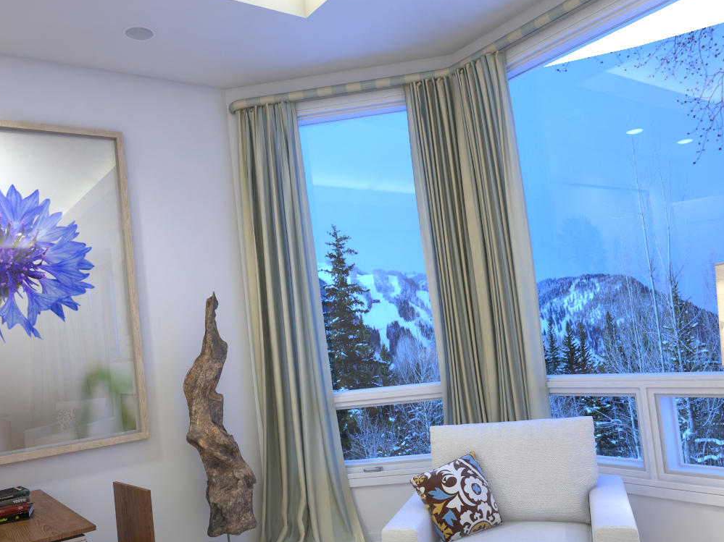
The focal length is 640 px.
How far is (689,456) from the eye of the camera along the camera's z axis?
2435 mm

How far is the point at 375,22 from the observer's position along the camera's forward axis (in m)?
2.96

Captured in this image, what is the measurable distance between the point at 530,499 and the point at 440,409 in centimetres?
95

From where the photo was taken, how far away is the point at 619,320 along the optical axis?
2.73 metres

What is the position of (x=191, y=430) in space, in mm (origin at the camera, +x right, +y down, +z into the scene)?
(-780, 730, 2902)

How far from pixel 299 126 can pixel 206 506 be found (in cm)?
204

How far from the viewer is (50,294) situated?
9.25ft

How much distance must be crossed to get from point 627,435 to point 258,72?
2.46m

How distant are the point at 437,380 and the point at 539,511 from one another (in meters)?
1.08

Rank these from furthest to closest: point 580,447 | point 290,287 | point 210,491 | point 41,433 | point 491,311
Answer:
1. point 290,287
2. point 491,311
3. point 210,491
4. point 41,433
5. point 580,447

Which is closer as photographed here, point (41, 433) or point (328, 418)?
point (41, 433)

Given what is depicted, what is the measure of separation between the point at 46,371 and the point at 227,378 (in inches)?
33.6

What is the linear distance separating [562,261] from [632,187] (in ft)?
1.50

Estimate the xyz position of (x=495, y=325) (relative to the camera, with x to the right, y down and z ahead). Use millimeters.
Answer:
(646, 268, 3104)

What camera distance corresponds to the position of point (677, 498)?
244 cm

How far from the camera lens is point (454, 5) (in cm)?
288

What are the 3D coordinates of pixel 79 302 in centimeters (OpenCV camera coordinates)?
(-127, 14, 289)

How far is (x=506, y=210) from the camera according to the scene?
3089mm

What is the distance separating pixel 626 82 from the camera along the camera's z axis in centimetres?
270

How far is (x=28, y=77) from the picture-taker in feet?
9.58

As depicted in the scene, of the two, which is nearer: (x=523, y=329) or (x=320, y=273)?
(x=523, y=329)

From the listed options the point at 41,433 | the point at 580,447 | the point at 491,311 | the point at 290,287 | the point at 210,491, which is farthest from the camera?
the point at 290,287

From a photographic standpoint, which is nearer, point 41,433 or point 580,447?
point 580,447
